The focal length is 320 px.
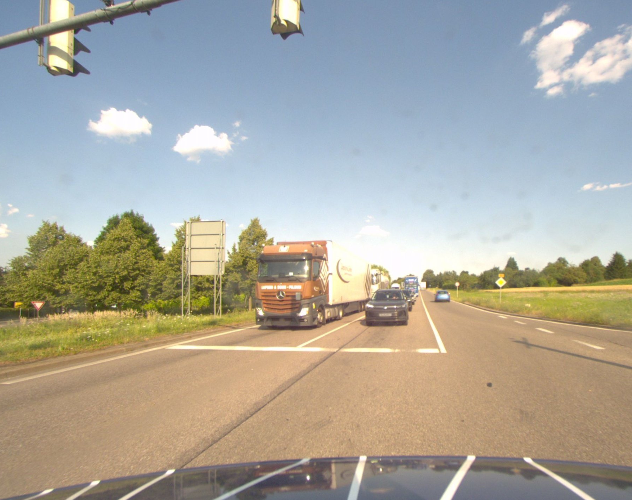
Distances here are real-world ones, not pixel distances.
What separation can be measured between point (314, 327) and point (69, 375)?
7408 millimetres

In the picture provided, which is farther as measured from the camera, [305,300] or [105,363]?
[305,300]

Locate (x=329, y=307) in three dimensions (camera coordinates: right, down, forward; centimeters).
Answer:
(71, 272, 1515)

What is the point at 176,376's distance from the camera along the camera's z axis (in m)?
6.84

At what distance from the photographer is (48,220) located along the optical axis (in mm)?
39076

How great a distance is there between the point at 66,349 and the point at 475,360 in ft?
33.3

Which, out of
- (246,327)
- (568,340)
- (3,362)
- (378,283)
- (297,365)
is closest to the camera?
(297,365)

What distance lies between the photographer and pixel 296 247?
45.1ft

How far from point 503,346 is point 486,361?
2098 mm

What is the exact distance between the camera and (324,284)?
46.9ft

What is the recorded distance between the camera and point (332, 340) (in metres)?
10.7

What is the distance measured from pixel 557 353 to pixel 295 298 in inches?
349

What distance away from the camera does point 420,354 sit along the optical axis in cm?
759

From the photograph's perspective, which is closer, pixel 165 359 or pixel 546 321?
pixel 165 359

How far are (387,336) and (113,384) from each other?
7806mm

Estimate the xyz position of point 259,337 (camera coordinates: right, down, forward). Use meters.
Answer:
(-2.00, 3.24, 11.85)

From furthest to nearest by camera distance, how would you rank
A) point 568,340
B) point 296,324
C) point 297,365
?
1. point 296,324
2. point 568,340
3. point 297,365

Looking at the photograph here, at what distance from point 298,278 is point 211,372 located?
624cm

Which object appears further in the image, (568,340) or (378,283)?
(378,283)

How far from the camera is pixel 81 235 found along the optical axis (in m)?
35.2

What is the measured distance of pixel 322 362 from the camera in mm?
7364

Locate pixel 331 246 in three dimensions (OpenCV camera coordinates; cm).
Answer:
(85, -15, 1557)

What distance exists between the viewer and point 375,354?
7.95 m
